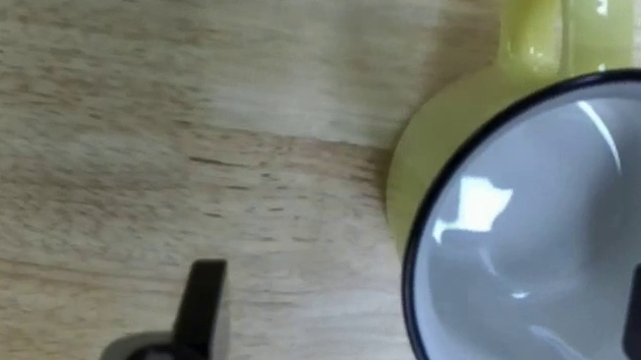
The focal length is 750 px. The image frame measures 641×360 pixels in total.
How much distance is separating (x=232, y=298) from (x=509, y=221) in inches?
3.93

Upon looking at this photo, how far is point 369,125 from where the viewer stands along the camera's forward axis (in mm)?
250

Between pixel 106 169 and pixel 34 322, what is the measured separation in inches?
2.54

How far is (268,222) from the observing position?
25.7cm

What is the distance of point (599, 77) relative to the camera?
160 mm

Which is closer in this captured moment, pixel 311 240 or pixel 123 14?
pixel 123 14

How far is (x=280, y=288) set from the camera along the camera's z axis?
26.4cm

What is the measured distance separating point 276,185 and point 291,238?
0.065 ft

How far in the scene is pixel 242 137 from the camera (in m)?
0.250

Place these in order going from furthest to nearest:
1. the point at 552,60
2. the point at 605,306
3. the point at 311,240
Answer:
the point at 311,240, the point at 605,306, the point at 552,60

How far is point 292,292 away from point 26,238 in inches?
3.73

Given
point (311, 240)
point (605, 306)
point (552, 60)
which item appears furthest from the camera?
point (311, 240)

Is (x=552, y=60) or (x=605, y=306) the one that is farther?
(x=605, y=306)

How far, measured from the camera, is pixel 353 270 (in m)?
0.263

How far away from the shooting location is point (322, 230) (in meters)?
0.259

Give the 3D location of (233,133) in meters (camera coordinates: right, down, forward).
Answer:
(-0.029, -0.015, 0.249)

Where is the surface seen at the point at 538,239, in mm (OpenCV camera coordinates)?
(74, 20, 256)

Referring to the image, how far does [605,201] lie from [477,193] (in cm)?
4.1

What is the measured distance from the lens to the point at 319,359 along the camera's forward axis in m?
0.271

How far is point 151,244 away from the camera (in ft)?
0.847

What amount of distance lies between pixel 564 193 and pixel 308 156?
0.086 m

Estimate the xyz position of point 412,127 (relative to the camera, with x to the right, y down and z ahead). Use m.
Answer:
(0.029, -0.017, 0.241)

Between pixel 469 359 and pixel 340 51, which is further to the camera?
pixel 340 51
